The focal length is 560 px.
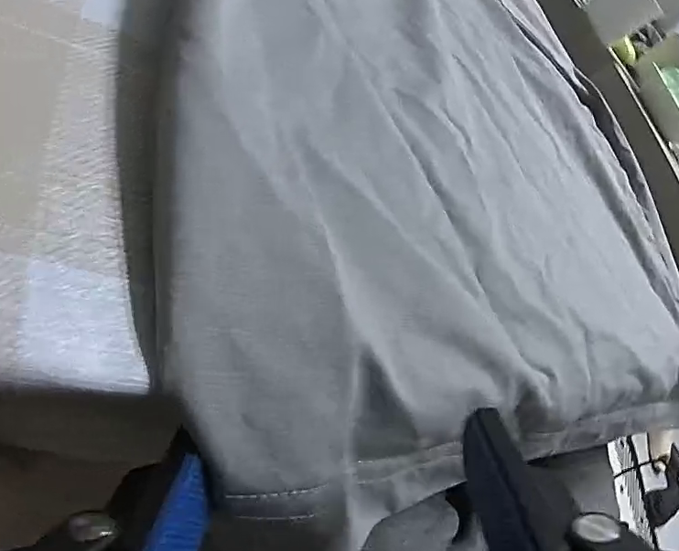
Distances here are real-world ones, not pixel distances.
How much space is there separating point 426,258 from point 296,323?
81 mm

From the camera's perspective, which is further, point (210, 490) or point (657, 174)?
point (657, 174)

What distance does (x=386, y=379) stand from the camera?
155mm

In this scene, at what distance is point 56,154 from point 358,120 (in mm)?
127

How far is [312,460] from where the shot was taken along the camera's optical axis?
0.125 meters

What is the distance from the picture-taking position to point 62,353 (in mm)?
105

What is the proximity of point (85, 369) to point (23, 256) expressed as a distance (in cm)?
2.8

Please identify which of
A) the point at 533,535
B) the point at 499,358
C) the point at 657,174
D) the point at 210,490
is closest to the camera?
the point at 533,535

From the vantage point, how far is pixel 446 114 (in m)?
0.277

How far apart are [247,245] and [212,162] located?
24 millimetres

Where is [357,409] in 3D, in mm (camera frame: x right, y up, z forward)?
(5, -35, 145)

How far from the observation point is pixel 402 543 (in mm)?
239

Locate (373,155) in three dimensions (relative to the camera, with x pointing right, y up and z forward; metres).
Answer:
(0.013, 0.046, 0.213)

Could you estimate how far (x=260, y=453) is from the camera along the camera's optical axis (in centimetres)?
11.8

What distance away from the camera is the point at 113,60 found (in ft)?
0.476

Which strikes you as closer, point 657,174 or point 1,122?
point 1,122

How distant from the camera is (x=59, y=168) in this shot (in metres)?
0.121

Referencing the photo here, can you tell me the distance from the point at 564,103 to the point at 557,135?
2.45 inches

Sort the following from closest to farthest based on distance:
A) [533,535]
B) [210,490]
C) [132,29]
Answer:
[533,535] → [210,490] → [132,29]

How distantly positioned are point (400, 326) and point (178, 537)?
0.339 feet

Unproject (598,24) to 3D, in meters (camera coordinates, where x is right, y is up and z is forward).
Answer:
(0.534, 0.520, 0.994)

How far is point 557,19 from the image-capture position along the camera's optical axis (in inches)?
39.78

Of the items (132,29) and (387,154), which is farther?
(387,154)
